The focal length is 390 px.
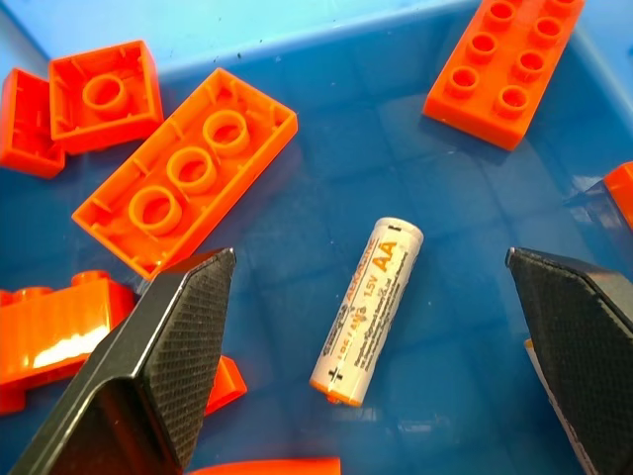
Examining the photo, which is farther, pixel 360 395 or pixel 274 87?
pixel 274 87

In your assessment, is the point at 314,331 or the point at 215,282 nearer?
the point at 215,282

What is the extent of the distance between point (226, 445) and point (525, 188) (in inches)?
4.42

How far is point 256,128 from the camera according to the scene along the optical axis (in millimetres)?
121

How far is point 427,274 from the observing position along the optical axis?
0.11 m

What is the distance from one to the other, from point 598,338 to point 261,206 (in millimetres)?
87

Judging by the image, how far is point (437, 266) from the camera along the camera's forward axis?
11.2 centimetres

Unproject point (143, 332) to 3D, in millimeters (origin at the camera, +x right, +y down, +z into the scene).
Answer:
(-26, 15, 61)

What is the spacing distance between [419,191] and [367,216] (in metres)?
0.02

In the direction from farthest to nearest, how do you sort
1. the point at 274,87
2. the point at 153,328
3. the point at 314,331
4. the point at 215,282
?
the point at 274,87 > the point at 314,331 > the point at 215,282 > the point at 153,328

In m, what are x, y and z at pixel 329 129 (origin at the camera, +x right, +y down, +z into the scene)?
(0.006, -0.035, 0.128)

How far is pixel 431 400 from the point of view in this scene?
100mm

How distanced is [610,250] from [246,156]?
11.1 cm

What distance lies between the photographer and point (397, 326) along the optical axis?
107mm

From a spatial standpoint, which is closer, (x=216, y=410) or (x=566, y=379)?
(x=566, y=379)

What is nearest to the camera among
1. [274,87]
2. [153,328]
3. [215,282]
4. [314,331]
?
[153,328]

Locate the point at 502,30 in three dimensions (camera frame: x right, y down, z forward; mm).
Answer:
(64, -69, 129)

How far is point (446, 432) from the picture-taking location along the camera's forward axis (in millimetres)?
98

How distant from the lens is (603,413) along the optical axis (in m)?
0.07

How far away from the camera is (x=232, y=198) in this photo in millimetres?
114

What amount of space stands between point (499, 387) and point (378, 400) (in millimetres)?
32

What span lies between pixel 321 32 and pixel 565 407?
0.13 m

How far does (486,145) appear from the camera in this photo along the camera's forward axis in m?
0.12
